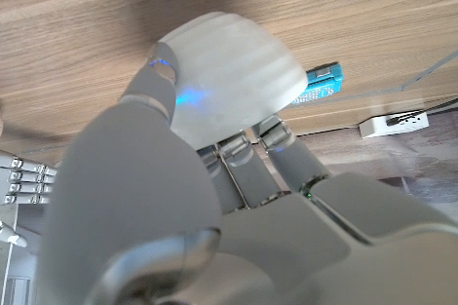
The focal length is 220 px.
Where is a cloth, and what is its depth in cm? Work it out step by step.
Pixel: (324, 77)
Opposite edges: (311, 70), (320, 97)
Size in pixels = sqrt((320 - 311)**2 + (97 - 70)**2) = 28 px
Physical size ~ 4.1 cm
Distance from the camera = focal length * physical size / size in pixels = 220 * 4.1 / 28 = 32.2 cm
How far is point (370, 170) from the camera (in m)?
0.667
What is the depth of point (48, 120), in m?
0.408
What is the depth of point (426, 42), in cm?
29.2
